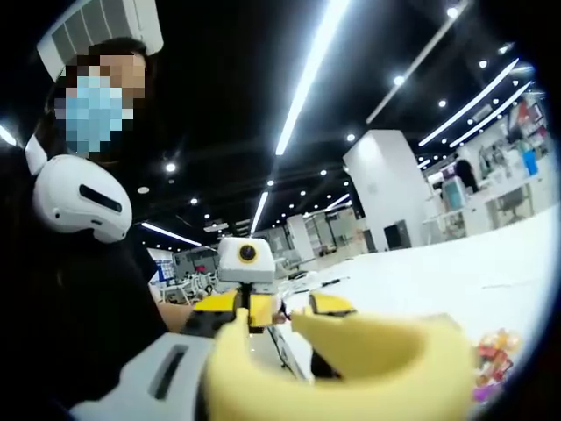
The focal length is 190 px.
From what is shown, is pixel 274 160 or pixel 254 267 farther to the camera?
pixel 274 160

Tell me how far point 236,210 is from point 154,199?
2.192 metres

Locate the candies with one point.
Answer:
[491, 355]

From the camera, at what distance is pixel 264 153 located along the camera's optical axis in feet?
10.110

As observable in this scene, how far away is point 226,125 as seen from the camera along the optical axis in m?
2.246

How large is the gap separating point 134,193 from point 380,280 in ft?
12.880

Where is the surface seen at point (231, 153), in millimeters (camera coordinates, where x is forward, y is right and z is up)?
(2769, -744, 941)

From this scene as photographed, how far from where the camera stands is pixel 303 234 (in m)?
5.047

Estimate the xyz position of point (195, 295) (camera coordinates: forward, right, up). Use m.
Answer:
(4.649, -2.463, -2.443)

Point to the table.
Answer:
(438, 281)

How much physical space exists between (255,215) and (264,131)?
2753 mm

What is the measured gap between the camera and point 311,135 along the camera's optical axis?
2.868m

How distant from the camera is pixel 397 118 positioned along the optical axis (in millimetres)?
2756

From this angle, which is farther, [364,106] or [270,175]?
[270,175]

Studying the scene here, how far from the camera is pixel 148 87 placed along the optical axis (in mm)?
1231

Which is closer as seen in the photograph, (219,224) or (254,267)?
(254,267)

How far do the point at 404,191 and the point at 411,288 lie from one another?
254.7 centimetres

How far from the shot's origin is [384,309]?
55.4 centimetres

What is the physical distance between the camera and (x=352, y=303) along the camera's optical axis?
2.431 ft
